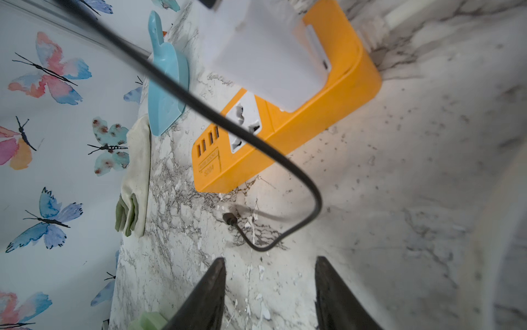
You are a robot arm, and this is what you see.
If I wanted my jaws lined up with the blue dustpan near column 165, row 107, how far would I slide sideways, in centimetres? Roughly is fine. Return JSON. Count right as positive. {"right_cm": -19}
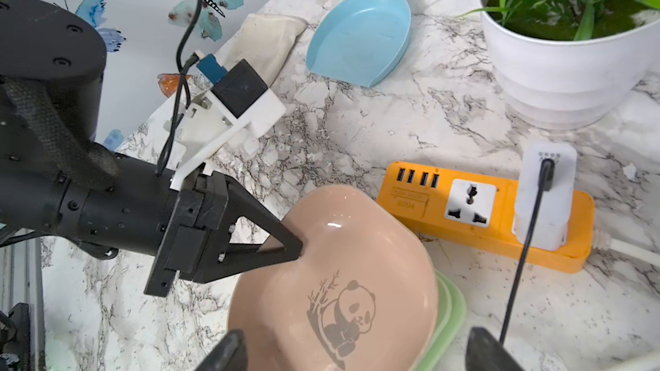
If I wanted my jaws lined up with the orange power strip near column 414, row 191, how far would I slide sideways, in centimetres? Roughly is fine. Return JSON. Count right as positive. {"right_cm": 6}
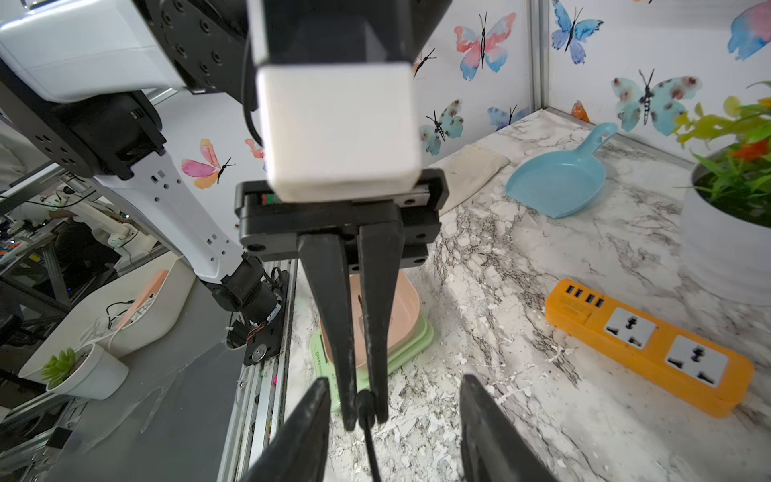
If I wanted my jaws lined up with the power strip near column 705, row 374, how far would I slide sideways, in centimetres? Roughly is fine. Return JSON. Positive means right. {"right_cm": 28}
